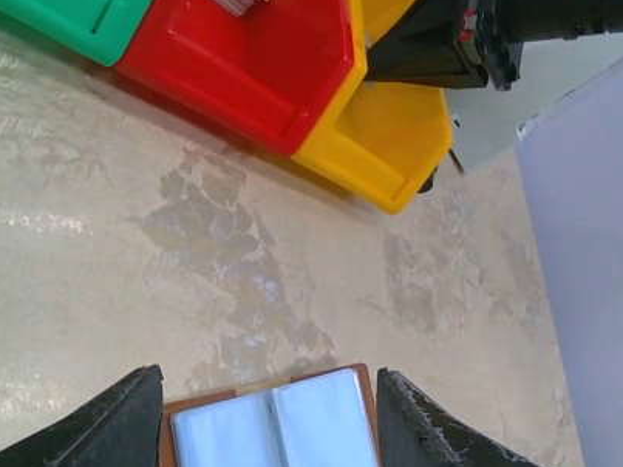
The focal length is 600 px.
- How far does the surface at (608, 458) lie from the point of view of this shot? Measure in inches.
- That's 28.4 in.
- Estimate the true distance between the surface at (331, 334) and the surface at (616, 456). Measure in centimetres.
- Close to 52.6 cm.
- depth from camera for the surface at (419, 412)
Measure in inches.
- I'd estimate 4.3 in.
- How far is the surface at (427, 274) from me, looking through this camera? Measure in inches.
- 20.8 in.
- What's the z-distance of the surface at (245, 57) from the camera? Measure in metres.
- 0.397 m, roughly.
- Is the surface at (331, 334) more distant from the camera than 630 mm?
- no
